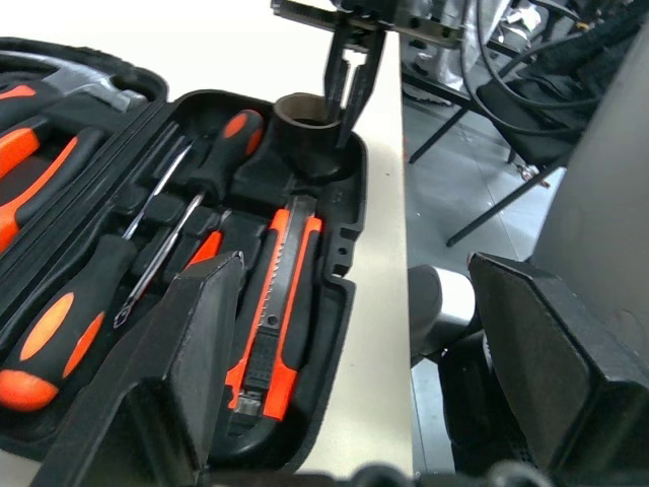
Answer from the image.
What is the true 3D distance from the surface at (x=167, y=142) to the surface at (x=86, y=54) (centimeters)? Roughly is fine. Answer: 10 centimetres
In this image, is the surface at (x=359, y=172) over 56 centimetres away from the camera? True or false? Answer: false
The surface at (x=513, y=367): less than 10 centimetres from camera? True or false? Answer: true
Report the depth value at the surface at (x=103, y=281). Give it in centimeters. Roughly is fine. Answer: 17 centimetres
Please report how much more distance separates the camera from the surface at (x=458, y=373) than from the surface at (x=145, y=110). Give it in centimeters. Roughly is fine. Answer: 6 centimetres
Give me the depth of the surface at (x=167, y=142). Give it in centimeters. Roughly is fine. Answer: 24 centimetres
